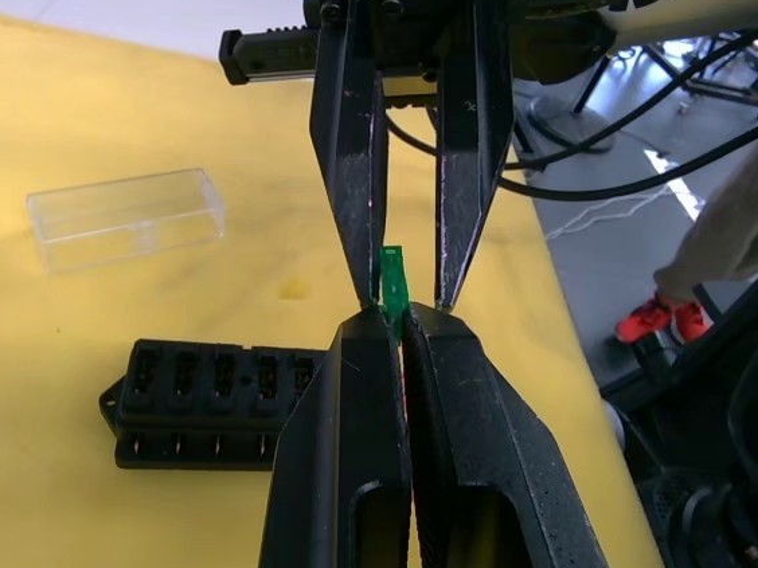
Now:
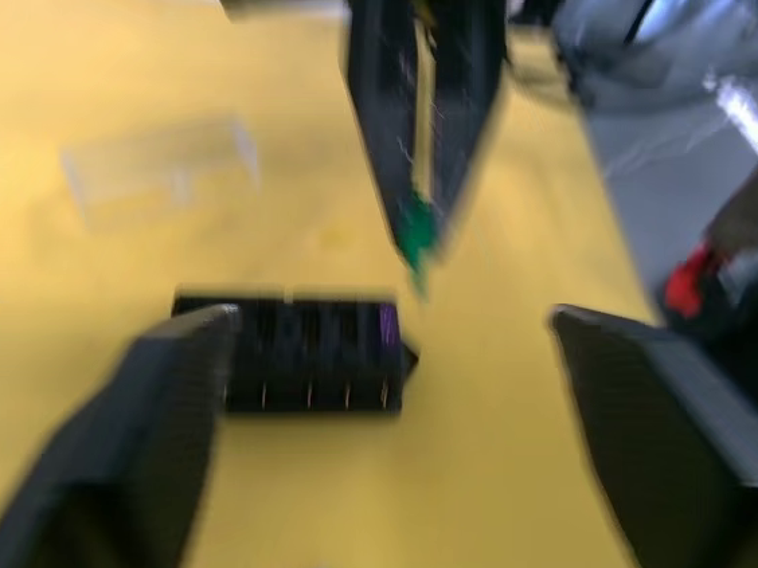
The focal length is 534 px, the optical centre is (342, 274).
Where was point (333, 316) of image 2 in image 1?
[290, 366]
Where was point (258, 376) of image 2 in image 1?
[213, 426]
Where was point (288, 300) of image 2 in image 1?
[246, 348]
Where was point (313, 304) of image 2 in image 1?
[272, 353]
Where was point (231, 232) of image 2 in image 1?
[193, 281]
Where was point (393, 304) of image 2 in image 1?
hidden
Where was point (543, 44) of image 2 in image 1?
hidden
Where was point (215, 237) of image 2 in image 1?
[177, 285]
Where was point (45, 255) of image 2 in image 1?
[2, 296]
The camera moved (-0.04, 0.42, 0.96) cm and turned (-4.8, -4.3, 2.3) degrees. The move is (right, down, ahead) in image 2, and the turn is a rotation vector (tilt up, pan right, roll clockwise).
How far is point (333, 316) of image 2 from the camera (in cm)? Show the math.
Same point in image 1: (290, 366)
Lens distortion: small
Without the rotation = (290, 366) rotated by (4.8, 4.3, -2.3) degrees = (333, 321)
Shift in y = 321 - 316 = 5 px, too small to triangulate
Depth by eye ≈ 20.5 cm
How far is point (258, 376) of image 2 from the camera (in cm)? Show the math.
Same point in image 1: (213, 426)
Lens distortion: small
Without the rotation = (213, 426) rotated by (4.8, 4.3, -2.3) degrees = (262, 381)
Shift in y = 381 - 376 = 5 px, too small to triangulate
Depth by eye ≈ 18.8 cm
